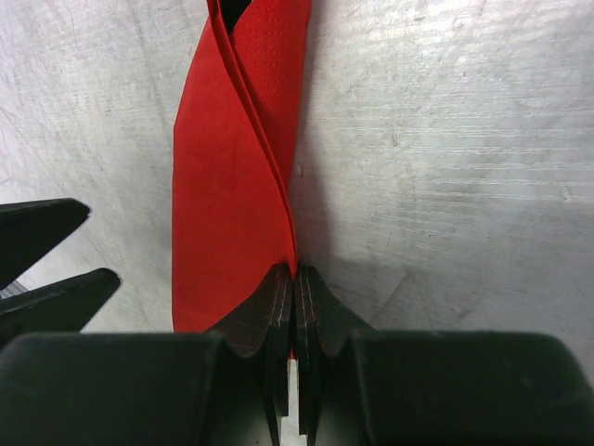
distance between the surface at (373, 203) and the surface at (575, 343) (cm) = 6.7
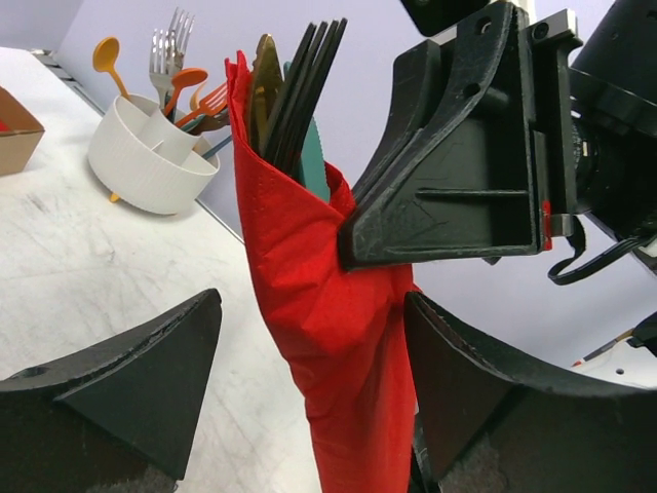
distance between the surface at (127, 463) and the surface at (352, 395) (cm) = 7.3
